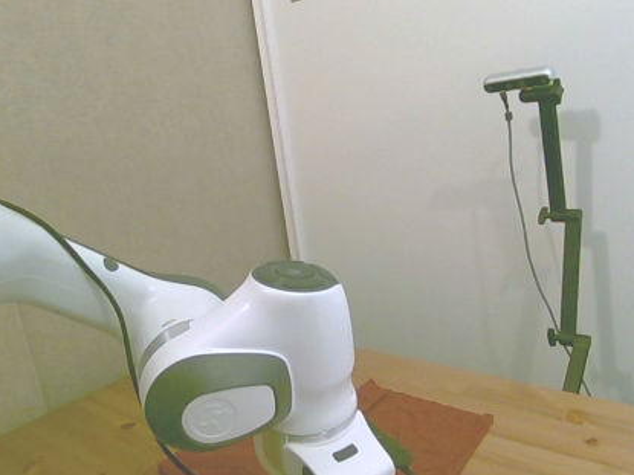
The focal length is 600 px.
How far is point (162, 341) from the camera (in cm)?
46.7
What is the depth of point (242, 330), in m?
0.454
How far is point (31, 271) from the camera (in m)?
0.460
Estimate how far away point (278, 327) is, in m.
0.458
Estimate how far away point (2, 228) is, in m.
0.401
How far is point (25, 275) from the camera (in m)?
0.457
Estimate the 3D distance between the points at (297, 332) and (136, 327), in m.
0.156
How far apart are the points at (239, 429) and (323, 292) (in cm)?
12.1
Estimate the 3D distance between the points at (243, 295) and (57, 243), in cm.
15.4
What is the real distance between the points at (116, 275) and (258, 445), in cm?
23.9
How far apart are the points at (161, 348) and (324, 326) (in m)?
0.125
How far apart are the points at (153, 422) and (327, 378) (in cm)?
13.5
